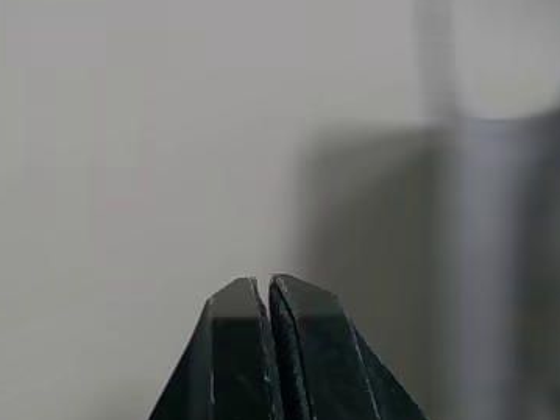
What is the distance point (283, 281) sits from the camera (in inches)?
3.42

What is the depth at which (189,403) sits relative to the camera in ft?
0.21

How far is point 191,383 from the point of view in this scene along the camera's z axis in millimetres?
68

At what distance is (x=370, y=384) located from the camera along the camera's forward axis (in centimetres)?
7.0

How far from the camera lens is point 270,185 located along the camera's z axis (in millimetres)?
178

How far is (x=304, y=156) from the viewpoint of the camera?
0.18 metres

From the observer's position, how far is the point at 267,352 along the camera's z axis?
0.238 ft

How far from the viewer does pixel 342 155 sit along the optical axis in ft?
0.60
